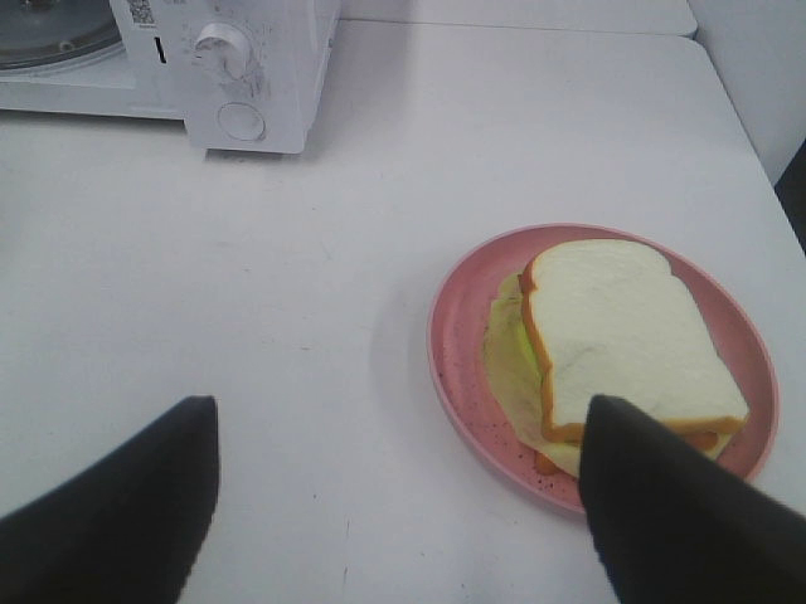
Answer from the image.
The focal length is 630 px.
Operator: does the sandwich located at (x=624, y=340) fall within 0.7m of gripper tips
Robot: Yes
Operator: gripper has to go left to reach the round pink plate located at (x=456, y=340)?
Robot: No
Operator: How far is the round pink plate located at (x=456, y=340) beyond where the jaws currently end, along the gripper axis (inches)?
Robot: 10.6in
